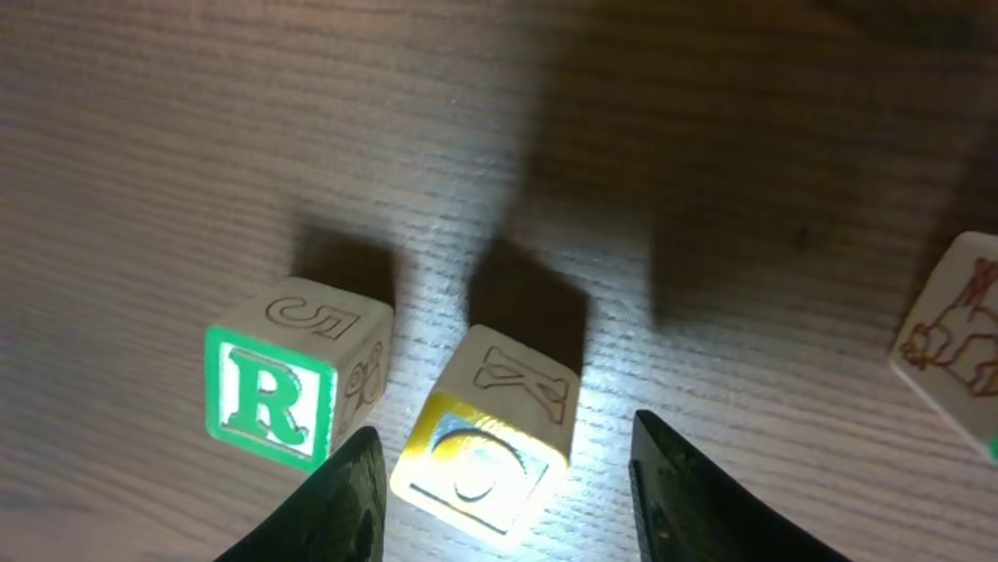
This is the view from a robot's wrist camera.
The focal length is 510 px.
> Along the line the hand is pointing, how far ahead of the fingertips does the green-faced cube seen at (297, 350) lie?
13 mm in the pointing direction.
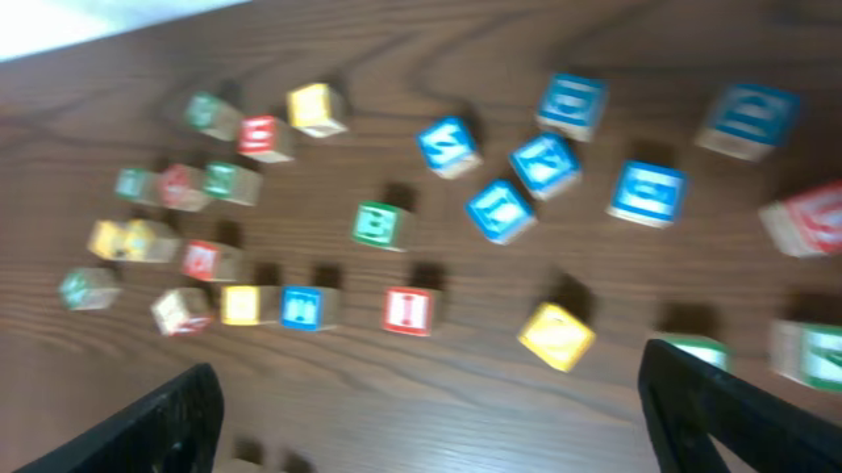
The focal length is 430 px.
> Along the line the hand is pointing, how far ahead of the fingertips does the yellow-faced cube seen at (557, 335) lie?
133 mm in the pointing direction.
